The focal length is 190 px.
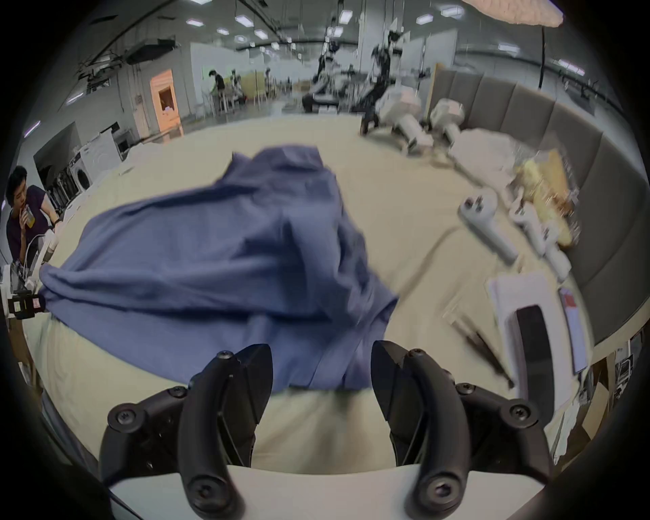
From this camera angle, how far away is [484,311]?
6.25 inches

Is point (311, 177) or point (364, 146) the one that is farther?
point (364, 146)

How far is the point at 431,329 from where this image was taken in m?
0.151

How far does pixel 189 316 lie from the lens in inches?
7.34

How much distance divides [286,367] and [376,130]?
2.312ft

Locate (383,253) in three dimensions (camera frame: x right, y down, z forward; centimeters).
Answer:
(6.3, -0.8, 20.5)

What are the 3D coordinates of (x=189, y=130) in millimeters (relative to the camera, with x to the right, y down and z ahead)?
(-3031, -2906, 2930)

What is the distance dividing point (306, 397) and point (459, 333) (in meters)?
0.148

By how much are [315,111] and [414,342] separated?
4026 mm

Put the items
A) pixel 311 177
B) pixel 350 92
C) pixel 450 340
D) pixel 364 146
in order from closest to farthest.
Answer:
pixel 450 340
pixel 311 177
pixel 364 146
pixel 350 92

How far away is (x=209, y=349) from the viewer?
0.166 meters

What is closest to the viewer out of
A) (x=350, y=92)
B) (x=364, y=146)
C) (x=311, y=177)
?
(x=311, y=177)

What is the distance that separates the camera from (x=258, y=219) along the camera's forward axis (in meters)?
0.225

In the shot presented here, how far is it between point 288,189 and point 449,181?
1.100ft

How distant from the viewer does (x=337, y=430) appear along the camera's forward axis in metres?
0.102

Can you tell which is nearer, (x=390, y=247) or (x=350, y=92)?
(x=390, y=247)

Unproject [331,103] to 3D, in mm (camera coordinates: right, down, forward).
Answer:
(119, -2886, 2769)

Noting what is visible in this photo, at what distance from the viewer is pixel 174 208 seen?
9.75 inches

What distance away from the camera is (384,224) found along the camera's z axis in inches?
9.25

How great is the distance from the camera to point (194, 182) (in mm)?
306

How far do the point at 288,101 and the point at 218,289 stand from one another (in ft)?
19.089

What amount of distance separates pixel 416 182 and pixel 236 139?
0.521m

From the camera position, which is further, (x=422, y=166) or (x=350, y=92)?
(x=350, y=92)
